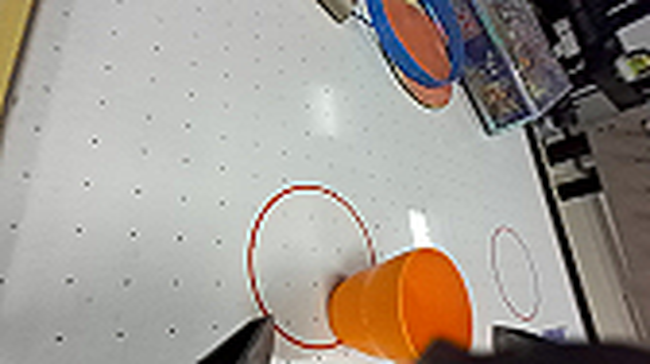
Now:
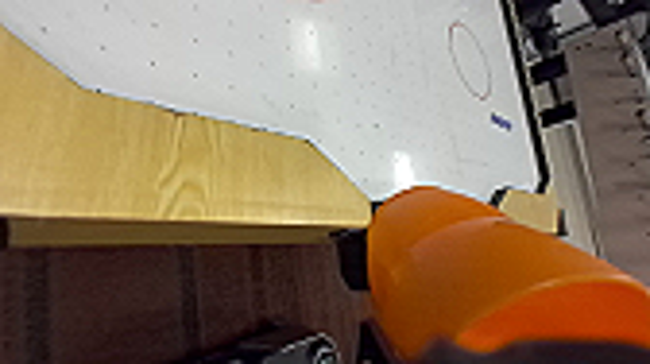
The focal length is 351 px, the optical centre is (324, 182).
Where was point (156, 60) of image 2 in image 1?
[131, 275]
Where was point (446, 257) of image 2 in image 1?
out of view
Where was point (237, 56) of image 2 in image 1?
[228, 240]
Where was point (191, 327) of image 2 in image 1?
out of view
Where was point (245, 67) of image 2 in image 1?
[236, 251]
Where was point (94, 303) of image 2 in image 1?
out of view
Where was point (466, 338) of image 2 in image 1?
out of view
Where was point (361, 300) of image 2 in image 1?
out of view
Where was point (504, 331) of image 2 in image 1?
out of view
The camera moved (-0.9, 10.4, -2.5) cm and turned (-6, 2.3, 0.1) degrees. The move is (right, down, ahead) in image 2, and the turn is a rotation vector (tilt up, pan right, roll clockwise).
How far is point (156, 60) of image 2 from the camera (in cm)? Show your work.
In image 1: (131, 275)
Lens distortion: small
With the camera's turn undone = (131, 275) rotated by (6, -2.3, -0.1) degrees = (117, 239)
Parallax in y = 239 - 60 = 179 px
Pixels from centre = 239 - 182 = 57 px
Depth = (focal length * move down - pixels from centre * move ahead) / parallax = (351 * 10.4 - 57 * (-2.5)) / 179 = (3650.4 - (-142.5)) / 179 = 3792.9 / 179 = 21.2 cm
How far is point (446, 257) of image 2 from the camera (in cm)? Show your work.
In image 1: out of view, so can't triangulate
Depth by eye ≈ 15.3 cm
